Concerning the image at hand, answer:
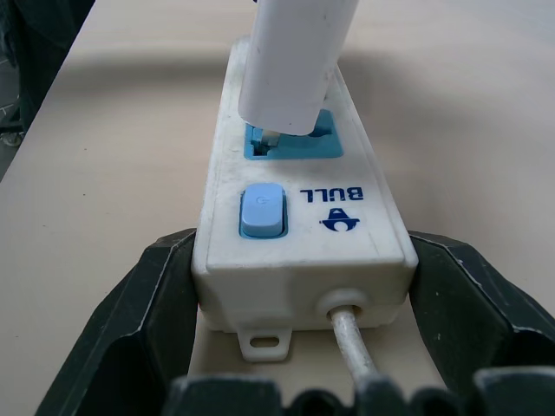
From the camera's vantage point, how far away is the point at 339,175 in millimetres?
98

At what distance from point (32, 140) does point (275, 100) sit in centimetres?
14.8

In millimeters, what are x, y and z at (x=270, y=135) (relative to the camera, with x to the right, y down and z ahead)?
(-1, -22, 105)

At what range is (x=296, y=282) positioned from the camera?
0.266ft

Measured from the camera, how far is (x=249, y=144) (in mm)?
110

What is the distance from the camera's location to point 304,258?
7.9 cm

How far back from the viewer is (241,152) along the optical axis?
4.21 inches

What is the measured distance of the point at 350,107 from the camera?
5.02 inches

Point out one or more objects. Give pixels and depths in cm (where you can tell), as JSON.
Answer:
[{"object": "thin white cord", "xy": [355, 351]}, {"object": "white charger", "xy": [295, 61], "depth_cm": 8.0}, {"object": "power strip", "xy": [299, 212], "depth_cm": 8.9}]

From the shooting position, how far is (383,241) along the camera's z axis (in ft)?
0.27

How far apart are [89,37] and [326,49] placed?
0.26 m

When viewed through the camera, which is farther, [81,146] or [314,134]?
[81,146]

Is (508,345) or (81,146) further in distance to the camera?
(81,146)

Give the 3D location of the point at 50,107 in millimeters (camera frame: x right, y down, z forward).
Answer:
(-126, -57, 193)

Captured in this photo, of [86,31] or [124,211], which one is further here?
[86,31]

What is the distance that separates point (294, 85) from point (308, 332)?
0.07 m

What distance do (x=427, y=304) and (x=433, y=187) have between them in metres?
0.08

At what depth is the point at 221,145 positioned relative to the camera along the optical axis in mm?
111
